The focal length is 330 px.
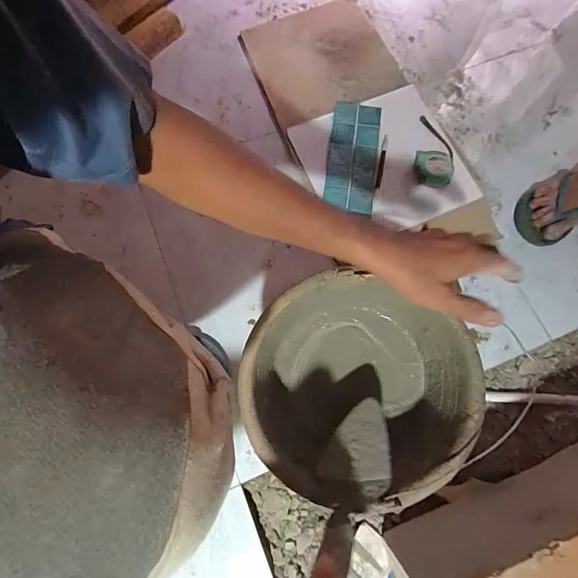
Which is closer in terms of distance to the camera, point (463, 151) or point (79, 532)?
point (79, 532)

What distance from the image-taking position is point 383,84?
29.44 inches

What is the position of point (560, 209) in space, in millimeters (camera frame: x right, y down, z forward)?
(524, -153, 641)

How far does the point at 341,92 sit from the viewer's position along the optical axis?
0.715 metres

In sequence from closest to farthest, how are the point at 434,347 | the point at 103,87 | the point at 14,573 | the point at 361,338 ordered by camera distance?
the point at 14,573
the point at 103,87
the point at 434,347
the point at 361,338

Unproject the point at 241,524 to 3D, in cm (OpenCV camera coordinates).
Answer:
(-7.6, 37.6, 53.0)

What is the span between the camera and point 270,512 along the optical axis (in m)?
0.547

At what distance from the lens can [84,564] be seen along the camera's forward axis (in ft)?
0.424

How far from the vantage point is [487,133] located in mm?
741

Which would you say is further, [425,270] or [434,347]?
[434,347]

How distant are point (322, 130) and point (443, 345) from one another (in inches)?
20.16

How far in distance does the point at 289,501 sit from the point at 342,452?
0.236 metres

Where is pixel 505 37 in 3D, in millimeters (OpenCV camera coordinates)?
(530, -613, 811)

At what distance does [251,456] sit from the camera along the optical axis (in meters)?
0.543

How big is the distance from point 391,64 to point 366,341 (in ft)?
2.144

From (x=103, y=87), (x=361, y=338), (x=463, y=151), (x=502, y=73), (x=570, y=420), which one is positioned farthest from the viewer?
(x=502, y=73)

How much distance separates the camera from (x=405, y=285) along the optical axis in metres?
0.312

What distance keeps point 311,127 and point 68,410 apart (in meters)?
0.705

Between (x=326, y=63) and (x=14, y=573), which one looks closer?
(x=14, y=573)

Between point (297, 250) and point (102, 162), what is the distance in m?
0.407

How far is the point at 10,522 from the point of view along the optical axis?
125mm

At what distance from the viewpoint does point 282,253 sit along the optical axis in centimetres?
63.2

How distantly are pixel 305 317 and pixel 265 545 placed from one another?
0.372 meters
